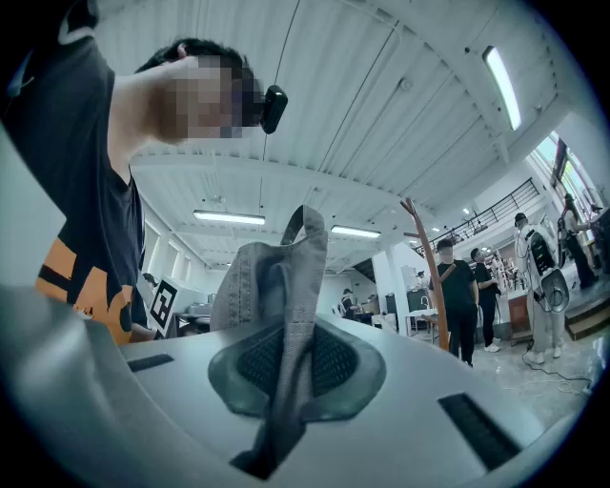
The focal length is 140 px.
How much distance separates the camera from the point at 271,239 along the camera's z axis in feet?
11.084

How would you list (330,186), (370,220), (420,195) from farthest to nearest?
(370,220), (420,195), (330,186)

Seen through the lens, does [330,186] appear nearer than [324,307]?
Yes

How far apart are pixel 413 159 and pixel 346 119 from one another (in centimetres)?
117.5

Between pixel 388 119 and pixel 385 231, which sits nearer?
pixel 388 119

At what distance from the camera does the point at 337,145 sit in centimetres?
148.4

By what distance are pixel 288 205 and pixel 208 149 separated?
1.503 meters

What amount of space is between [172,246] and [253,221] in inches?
104.74

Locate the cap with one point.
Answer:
(272, 277)

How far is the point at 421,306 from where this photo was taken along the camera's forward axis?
9.025 ft

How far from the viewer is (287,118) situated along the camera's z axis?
1186mm

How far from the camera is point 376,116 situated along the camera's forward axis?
113.4cm

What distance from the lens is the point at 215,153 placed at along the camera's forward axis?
143.5 cm

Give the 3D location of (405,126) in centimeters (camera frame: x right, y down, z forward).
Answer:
(116.0, -132.1, 117.7)

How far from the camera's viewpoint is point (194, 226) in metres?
2.866

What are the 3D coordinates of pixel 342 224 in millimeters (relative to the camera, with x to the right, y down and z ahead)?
(877, -390, 3201)

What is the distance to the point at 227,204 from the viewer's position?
2.338 m

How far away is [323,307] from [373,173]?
4.621m
